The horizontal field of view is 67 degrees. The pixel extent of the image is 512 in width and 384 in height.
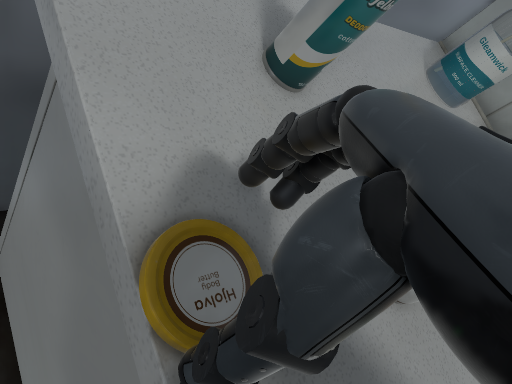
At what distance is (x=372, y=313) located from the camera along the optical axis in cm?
9.2

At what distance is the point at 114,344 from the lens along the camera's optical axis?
33.3cm

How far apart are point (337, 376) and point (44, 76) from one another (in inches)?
23.79

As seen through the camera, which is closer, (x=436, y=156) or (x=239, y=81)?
(x=436, y=156)

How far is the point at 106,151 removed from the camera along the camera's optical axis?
0.206 metres

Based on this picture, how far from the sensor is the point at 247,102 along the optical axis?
291mm

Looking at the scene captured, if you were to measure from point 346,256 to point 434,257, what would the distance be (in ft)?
0.069

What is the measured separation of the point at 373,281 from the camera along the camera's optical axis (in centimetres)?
8.5

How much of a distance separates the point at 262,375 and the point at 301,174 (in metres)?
0.111

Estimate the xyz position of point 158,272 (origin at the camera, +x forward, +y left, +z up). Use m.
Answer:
(0.186, 0.047, -0.039)

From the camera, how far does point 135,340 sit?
19.3cm

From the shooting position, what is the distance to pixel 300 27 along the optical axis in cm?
29.1

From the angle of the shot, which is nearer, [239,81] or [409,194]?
[409,194]

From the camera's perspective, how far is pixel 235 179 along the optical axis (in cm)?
25.1

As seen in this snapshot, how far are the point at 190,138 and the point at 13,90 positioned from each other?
20.14 inches

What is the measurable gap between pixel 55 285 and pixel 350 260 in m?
0.470

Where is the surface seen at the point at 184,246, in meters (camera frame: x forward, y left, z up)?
(0.200, 0.037, -0.028)

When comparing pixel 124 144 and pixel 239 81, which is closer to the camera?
pixel 124 144

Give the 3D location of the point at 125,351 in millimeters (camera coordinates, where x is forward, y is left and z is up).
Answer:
(316, 107, -131)

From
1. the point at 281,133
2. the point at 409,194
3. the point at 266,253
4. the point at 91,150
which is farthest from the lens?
the point at 266,253

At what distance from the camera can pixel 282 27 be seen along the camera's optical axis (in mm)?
369

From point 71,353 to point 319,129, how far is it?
0.434 m

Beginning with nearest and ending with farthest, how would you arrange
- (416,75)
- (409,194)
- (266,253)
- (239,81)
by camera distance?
1. (409,194)
2. (266,253)
3. (239,81)
4. (416,75)
